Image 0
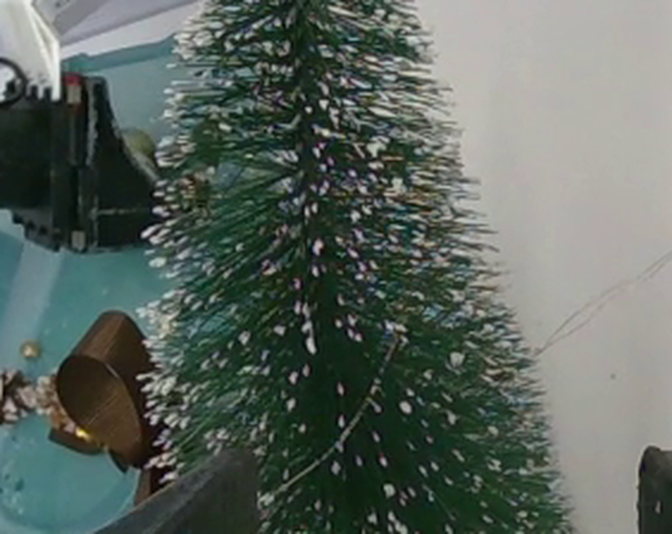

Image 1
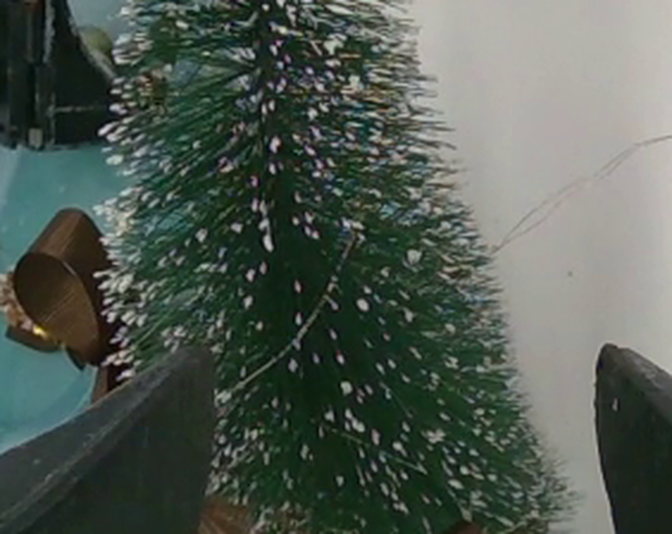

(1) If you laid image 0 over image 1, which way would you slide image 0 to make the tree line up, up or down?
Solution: up
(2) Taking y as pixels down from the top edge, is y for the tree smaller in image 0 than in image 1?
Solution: no
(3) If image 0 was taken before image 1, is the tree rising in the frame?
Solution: yes
